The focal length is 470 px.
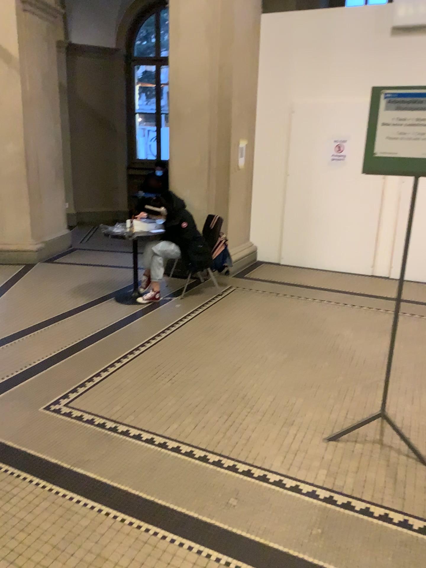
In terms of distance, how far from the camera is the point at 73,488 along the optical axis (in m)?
2.15

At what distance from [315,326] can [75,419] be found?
2.29 m

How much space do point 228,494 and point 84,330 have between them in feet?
7.20

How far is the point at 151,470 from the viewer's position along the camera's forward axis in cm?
229

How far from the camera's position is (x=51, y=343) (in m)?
3.66

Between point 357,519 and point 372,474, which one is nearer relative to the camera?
point 357,519

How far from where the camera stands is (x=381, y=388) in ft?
8.95

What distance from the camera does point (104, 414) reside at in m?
2.73

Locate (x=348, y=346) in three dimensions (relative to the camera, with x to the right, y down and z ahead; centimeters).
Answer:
(109, 55, 378)

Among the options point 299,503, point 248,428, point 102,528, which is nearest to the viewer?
point 102,528

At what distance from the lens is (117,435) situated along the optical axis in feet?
8.37

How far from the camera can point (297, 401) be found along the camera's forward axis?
294cm

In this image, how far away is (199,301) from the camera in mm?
4680

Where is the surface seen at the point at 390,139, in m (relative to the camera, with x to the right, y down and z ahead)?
(0.84, -0.65, 2.23)

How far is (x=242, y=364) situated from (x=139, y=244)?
1798 millimetres

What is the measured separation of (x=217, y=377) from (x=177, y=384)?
289 mm

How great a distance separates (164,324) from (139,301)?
53cm

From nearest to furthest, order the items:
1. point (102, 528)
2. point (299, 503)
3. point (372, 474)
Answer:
point (102, 528)
point (299, 503)
point (372, 474)

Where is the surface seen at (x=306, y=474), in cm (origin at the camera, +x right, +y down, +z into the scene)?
(46, 95, 228)

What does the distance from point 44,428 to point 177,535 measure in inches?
42.1

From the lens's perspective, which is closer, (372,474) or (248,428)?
(372,474)

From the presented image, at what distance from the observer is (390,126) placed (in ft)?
7.30

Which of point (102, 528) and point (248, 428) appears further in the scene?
point (248, 428)
